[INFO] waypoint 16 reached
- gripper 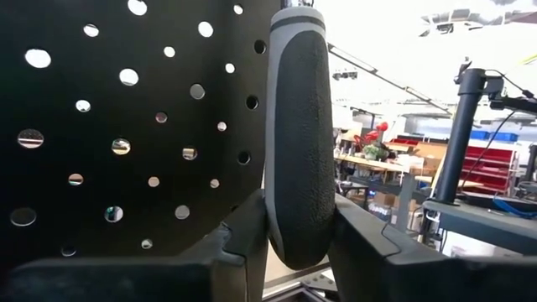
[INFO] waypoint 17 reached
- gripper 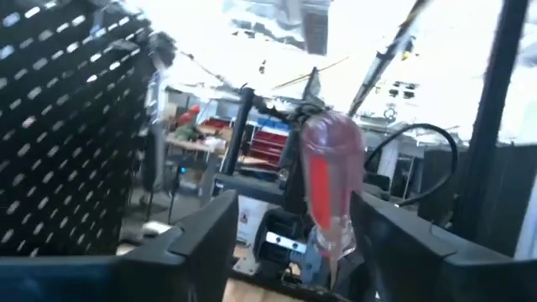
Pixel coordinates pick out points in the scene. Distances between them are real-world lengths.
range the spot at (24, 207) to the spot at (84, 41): 166 millimeters
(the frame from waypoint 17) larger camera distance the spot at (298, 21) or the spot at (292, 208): the spot at (298, 21)
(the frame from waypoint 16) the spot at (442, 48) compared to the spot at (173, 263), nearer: the spot at (173, 263)
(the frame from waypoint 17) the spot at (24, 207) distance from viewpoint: 245 millimeters
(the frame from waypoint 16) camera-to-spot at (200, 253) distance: 56 millimeters
